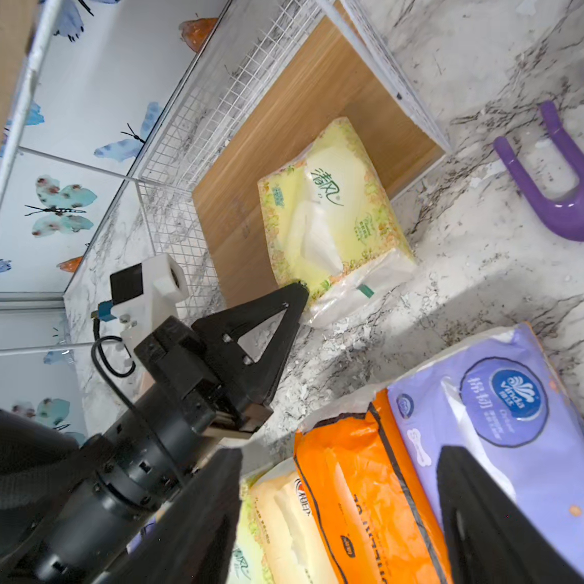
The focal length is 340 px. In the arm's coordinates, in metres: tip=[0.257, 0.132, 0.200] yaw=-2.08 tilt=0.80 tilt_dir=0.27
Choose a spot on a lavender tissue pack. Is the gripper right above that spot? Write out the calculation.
Lavender tissue pack: at (486, 400)
Where the gripper would land: (464, 382)
Offset right in the picture ≈ 0.012 m
Offset up in the picture ≈ -0.008 m
Picture right, in the arm's axes = (cos(yaw), sin(yaw)) = (cos(-2.08), sin(-2.08)) = (-0.487, -0.873)
Picture up, in the arm's axes = (-sin(yaw), cos(yaw)) = (0.873, -0.487)
Move = offset right × picture right + offset up × picture up = 0.012 × (-0.487, -0.873) + (-0.008) × (0.873, -0.487) = (-0.013, -0.007) m
New position = tip + move = (0.257, 0.132) + (-0.013, -0.007) = (0.244, 0.125) m
Distance to move = √((-0.013)² + (-0.007)²) = 0.015 m
Lined up (within 0.02 m)? 0.015 < 0.02, so yes
